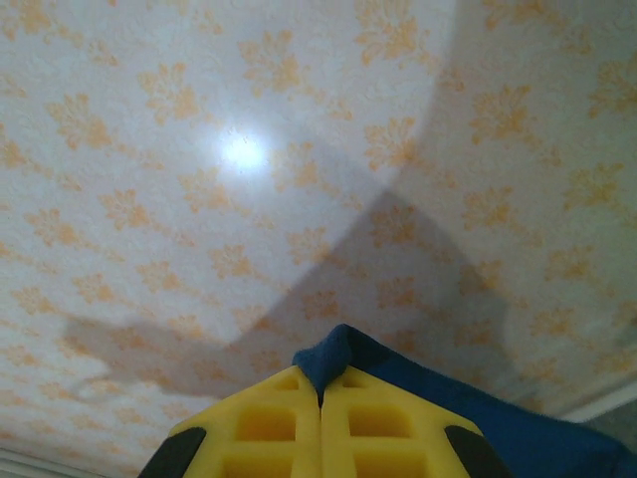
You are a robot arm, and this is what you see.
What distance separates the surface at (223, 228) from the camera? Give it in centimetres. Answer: 41.4 centimetres
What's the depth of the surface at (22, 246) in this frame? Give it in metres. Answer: 0.447 metres
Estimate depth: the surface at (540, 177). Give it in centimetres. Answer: 35.5 centimetres
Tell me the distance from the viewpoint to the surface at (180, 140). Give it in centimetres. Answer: 35.8 centimetres
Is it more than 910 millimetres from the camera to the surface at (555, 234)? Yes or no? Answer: no
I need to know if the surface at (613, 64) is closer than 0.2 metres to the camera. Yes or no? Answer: no
